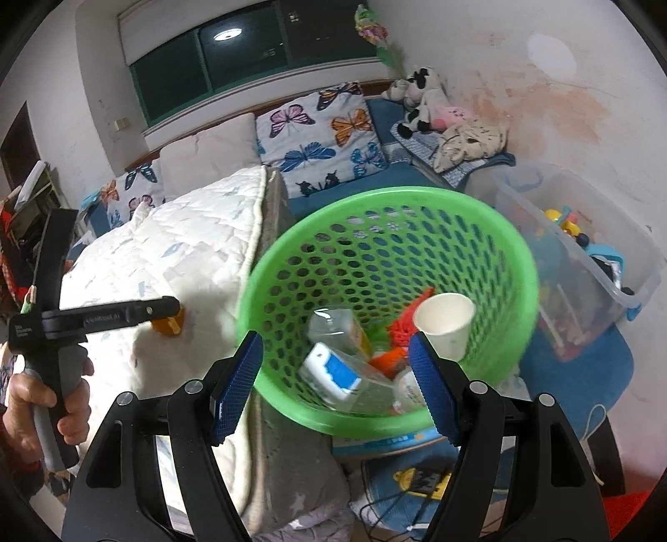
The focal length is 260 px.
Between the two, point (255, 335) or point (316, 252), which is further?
point (316, 252)

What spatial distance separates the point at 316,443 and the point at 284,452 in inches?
3.67

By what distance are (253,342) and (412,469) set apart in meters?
0.393

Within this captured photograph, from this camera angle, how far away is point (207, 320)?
24.4cm

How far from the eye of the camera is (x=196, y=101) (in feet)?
5.130

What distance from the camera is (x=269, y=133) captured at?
106.7 centimetres

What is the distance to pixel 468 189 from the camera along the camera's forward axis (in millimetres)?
766

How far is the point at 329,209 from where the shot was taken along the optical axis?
310mm

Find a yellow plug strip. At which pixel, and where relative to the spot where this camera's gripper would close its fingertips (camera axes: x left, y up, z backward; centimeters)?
(421, 480), offset (-11.7, -25.3, -12.0)

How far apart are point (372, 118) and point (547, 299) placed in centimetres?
115.6

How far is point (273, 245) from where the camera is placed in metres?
0.291

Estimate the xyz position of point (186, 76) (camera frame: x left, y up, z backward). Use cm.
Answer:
(123.4, 159.9, -141.0)

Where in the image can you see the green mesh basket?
(375,200)

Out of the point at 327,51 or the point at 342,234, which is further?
the point at 327,51

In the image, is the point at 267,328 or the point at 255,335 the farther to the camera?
the point at 267,328

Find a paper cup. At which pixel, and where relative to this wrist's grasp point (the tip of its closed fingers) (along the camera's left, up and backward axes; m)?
(444,321), offset (-0.132, -0.028, -0.161)

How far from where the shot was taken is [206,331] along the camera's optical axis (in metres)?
0.234

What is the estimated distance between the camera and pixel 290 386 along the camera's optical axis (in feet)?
0.626

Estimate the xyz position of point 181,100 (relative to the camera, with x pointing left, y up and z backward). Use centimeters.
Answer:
(130.7, 142.7, -153.1)

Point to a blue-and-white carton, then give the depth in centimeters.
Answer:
(334, 371), 22.3 centimeters

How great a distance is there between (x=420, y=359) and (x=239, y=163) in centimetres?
124.4
